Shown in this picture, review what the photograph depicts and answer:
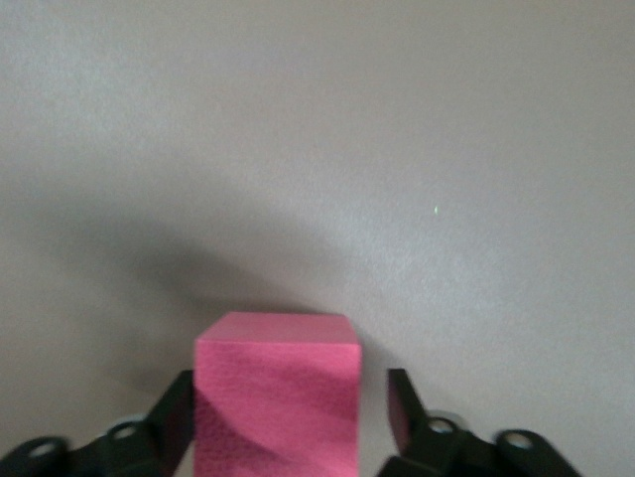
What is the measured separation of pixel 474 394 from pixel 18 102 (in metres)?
0.27

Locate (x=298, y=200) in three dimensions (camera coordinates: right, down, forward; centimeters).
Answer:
(-1.1, -2.0, 19.4)

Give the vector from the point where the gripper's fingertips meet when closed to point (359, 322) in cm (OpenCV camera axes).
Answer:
(3.1, -1.9, 2.9)

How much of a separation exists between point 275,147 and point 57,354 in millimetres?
149

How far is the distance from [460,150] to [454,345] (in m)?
0.10

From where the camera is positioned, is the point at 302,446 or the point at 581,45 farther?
the point at 581,45

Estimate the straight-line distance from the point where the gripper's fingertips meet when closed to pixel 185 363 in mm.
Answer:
62

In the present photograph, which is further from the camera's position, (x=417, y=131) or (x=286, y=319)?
(x=417, y=131)

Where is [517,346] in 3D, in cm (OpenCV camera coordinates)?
(10.1, 5.4, 19.5)

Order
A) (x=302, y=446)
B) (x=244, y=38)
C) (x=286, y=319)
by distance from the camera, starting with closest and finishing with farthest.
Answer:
(x=302, y=446), (x=286, y=319), (x=244, y=38)

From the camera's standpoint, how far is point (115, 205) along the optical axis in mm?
191

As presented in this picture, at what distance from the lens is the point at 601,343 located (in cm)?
19.6

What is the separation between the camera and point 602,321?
7.73 inches

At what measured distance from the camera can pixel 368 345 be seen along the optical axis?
0.19 m

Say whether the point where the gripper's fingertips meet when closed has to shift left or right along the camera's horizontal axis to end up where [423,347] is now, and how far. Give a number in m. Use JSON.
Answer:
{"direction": "right", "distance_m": 0.063}

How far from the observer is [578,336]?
0.642ft

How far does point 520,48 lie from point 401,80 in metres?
0.07

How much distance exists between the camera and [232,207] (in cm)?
19.3

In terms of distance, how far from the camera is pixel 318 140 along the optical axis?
0.639 ft

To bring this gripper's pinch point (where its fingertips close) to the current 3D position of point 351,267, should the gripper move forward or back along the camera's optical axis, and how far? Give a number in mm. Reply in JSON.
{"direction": "forward", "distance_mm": 29}

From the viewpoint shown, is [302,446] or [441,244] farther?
[441,244]

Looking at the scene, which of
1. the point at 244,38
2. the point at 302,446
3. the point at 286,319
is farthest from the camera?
the point at 244,38

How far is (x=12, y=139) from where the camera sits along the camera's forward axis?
0.624ft

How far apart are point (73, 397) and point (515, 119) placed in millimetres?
263

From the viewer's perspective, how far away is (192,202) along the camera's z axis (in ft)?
0.63

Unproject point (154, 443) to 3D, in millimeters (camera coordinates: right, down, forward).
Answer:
(-48, 59, 110)

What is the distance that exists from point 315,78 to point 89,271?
0.15 m
